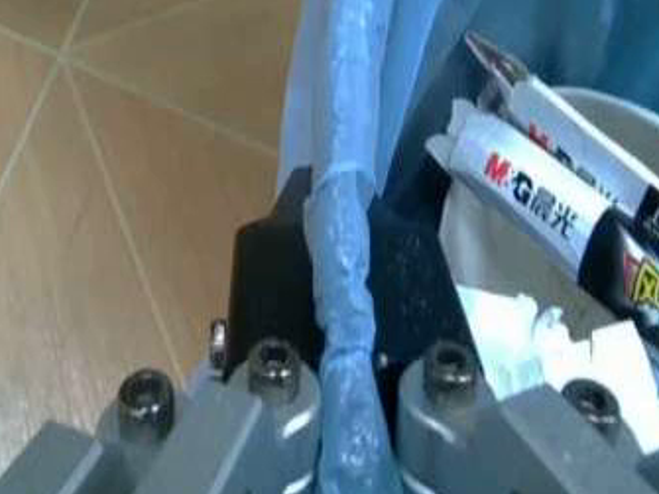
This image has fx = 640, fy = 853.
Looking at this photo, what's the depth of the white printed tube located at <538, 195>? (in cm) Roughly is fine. 17 cm.
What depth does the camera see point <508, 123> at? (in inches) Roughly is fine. 7 in.
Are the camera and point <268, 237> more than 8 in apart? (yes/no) No.
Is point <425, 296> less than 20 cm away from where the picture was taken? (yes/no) Yes.
